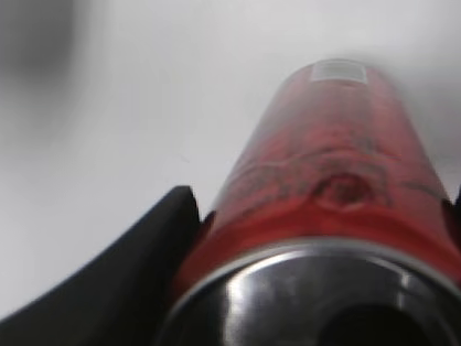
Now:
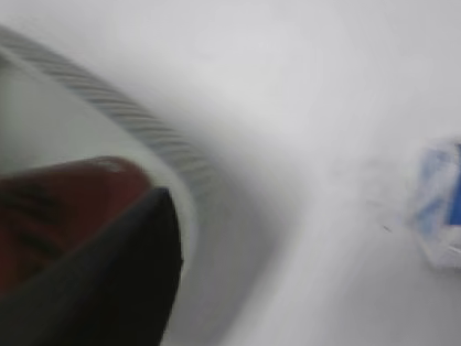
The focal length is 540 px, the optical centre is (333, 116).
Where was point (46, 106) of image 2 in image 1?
out of view
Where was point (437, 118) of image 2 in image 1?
out of view
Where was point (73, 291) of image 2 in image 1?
on the gripper
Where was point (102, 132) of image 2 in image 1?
out of view
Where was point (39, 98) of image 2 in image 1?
out of view
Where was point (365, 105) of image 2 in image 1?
out of view
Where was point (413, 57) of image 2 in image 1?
out of view
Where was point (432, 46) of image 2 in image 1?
out of view
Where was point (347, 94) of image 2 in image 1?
out of view
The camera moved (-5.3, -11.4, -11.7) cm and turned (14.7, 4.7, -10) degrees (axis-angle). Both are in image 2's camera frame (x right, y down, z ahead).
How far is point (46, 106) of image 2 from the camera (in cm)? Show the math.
Match in image 1: out of view, so can't triangulate
Depth ~ 36.1 cm
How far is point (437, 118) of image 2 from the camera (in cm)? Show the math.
Match in image 1: out of view, so can't triangulate
Depth ~ 35.5 cm
